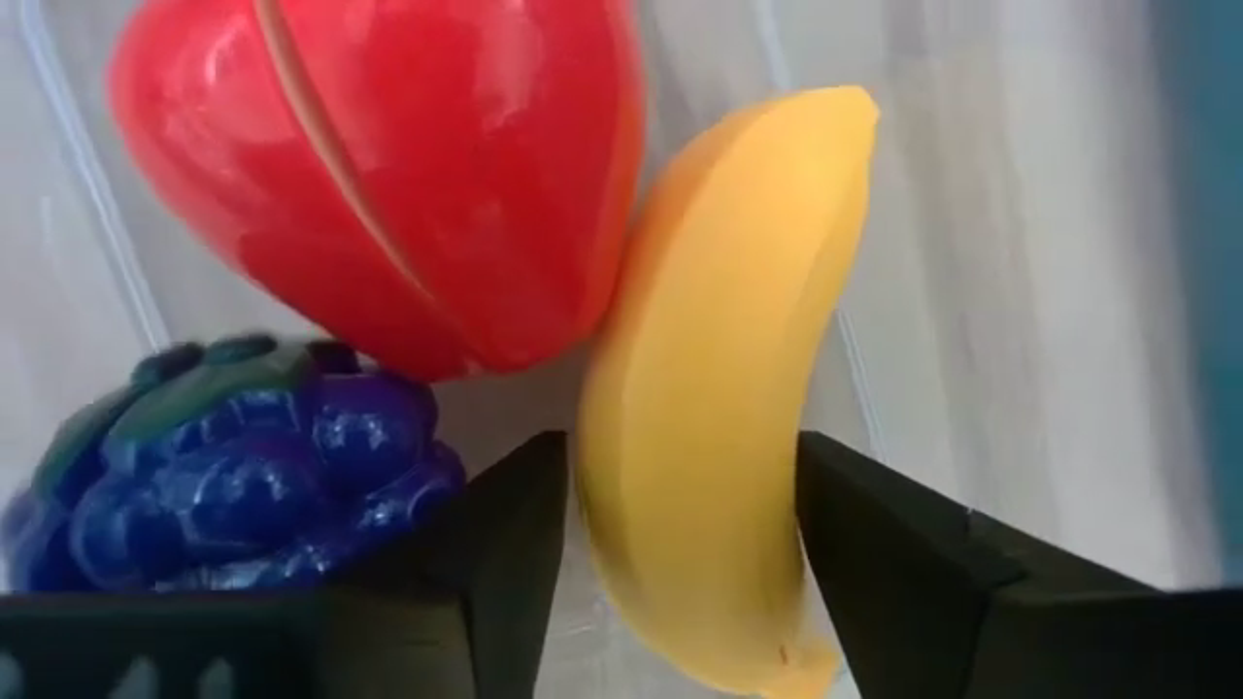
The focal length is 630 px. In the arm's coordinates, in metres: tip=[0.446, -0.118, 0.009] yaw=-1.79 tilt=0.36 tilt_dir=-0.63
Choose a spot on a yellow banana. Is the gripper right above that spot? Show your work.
Yellow banana: at (698, 369)
Spot straight below the gripper: (684, 464)
Offset right in the picture: about -0.003 m
Offset up in the picture: about 0.018 m
Picture right, in the arm's axes = (cos(yaw), sin(yaw)) = (cos(-1.79), sin(-1.79)) = (-0.217, -0.976)
Picture up, in the arm's axes = (-sin(yaw), cos(yaw)) = (0.976, -0.217)
Move = offset right * picture right + offset up * picture up = -0.003 * (-0.217, -0.976) + 0.018 * (0.976, -0.217) = (0.018, -0.001) m
New position = tip + move = (0.446, -0.118) + (0.018, -0.001) = (0.464, -0.119) m
Length of the move = sqrt(0.018^2 + (-0.001)^2) = 0.018 m
Lined up (within 0.02 m)? 0.018 < 0.02, so yes
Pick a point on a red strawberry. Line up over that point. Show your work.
Red strawberry: at (389, 166)
Spot straight below the gripper: (684, 464)
Offset right in the picture: about -0.040 m
Offset up in the picture: about 0.039 m
Picture right, in the arm's axes = (cos(yaw), sin(yaw)) = (cos(-1.79), sin(-1.79)) = (-0.217, -0.976)
Picture up, in the arm's axes = (-sin(yaw), cos(yaw)) = (0.976, -0.217)
Move = offset right * picture right + offset up * picture up = -0.040 * (-0.217, -0.976) + 0.039 * (0.976, -0.217) = (0.047, 0.031) m
New position = tip + move = (0.446, -0.118) + (0.047, 0.031) = (0.493, -0.087) m
Length of the move = sqrt(0.047^2 + 0.031^2) = 0.056 m
Lined up to begin with (within 0.02 m)? 0.056 >= 0.02, so no
